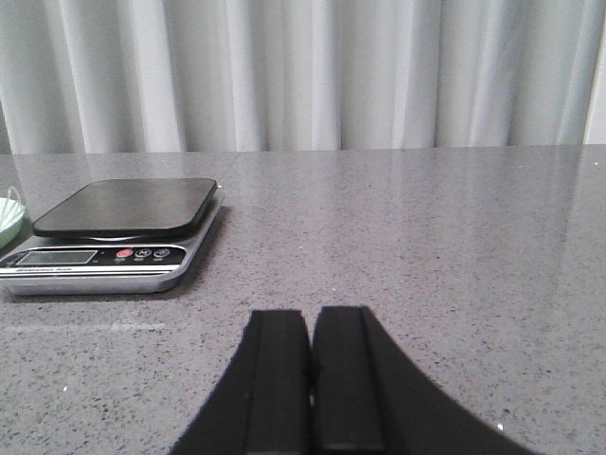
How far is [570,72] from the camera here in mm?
745

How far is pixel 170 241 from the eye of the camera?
38.7cm

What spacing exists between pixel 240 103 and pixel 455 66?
0.354 metres

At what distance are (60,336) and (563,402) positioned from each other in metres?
0.298

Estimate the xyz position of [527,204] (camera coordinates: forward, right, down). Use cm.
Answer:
(52.0, 25.2, -1.4)

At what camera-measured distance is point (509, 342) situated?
28.7 cm

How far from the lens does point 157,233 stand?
381mm

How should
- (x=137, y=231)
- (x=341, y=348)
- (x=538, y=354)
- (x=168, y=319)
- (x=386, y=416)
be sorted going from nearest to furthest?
(x=386, y=416), (x=341, y=348), (x=538, y=354), (x=168, y=319), (x=137, y=231)

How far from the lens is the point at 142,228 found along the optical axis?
15.01 inches

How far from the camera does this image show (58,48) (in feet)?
2.532

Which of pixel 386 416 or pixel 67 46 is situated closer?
pixel 386 416

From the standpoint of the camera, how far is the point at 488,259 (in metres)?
0.393

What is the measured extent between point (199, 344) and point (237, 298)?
5.6 cm

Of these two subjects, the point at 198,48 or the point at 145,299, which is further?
the point at 198,48

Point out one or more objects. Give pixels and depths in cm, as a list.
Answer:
- scale (124, 228): 38.2 cm

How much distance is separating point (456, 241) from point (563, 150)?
44.1 centimetres

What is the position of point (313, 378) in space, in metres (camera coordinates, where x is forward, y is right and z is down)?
(0.087, 0.003, 0.030)

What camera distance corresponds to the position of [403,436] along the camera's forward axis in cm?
6.5
